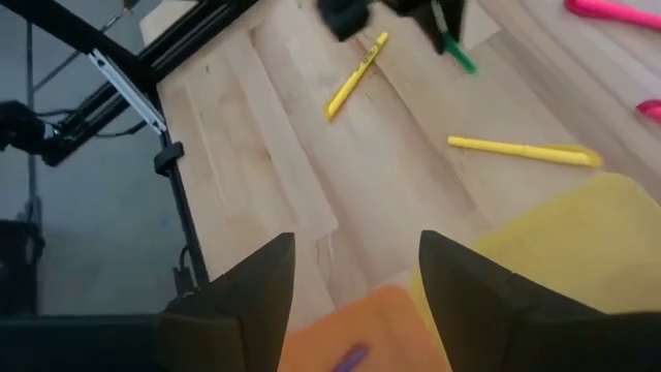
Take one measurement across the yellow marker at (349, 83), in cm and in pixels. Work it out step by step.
Real size ≈ 13.5 cm
Edge pixels: (325, 117), (386, 32)
Apparent size = √((386 - 325)² + (117 - 32)²) = 105 px
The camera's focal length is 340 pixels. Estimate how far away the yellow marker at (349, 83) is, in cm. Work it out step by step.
Depth = focal length × real size / apparent size = 340 × 13.5 / 105 = 43.7 cm
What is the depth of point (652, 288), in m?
0.271
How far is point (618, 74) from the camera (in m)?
0.323
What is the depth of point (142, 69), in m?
0.579
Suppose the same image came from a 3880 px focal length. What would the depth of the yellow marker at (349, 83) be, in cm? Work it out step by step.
Depth = focal length × real size / apparent size = 3880 × 13.5 / 105 = 498.9 cm
